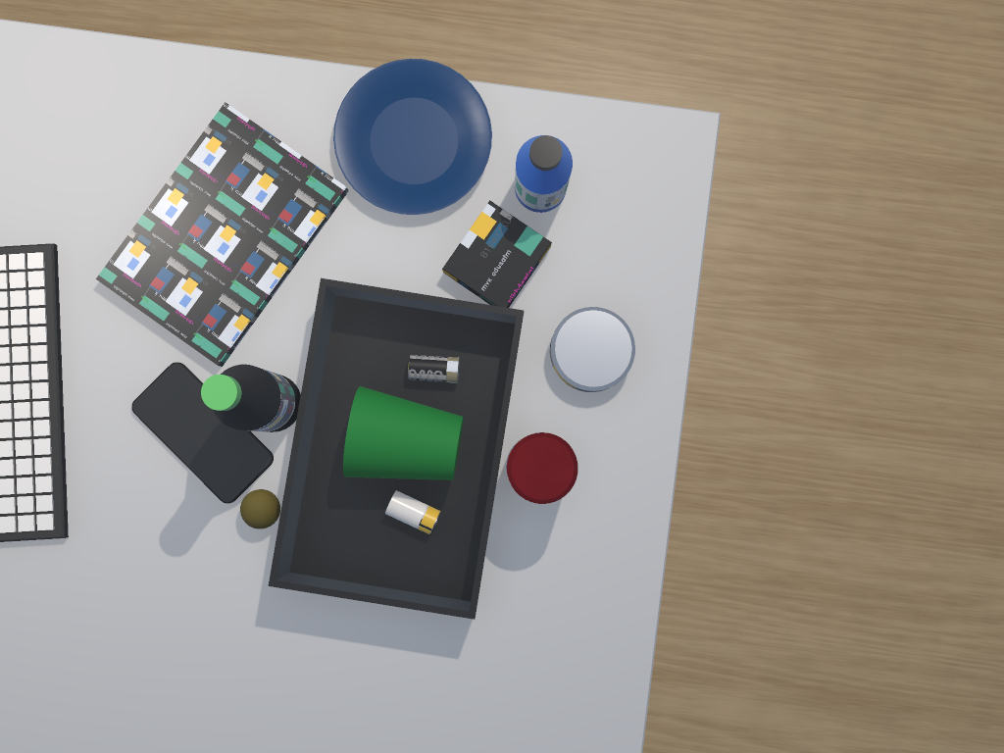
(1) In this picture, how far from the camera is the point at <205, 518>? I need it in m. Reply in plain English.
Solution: I'd say 1.193 m.
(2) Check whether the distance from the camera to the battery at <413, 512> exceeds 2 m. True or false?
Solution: False.
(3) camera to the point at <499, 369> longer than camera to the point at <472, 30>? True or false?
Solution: False.
